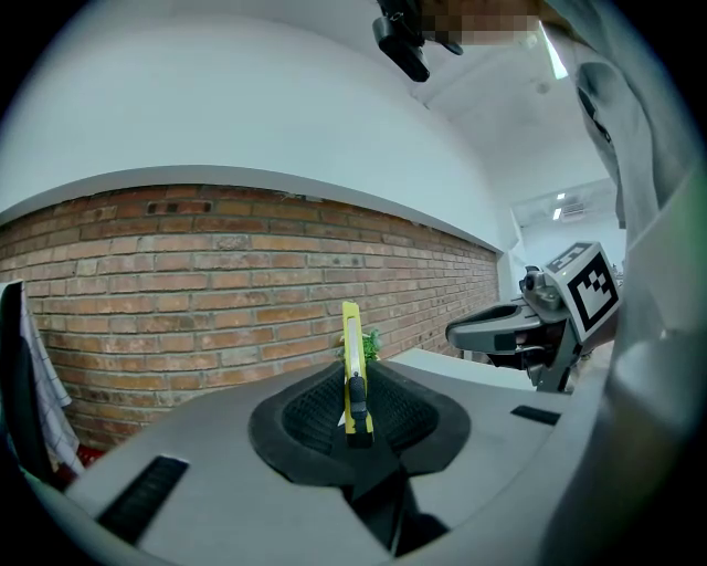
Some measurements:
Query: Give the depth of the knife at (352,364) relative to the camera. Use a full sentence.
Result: From the viewpoint of this photo, the knife at (352,364) is 10.6 centimeters away.
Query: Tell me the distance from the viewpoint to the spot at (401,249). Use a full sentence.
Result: The distance between the camera and the spot at (401,249) comes out to 86.9 centimeters.
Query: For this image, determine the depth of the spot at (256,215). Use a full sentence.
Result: The picture puts the spot at (256,215) at a depth of 51.5 centimeters.
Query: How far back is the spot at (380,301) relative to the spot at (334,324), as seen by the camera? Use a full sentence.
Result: From the viewpoint, the spot at (380,301) is farther than the spot at (334,324) by approximately 13.0 centimeters.
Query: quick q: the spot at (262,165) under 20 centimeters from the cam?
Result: no
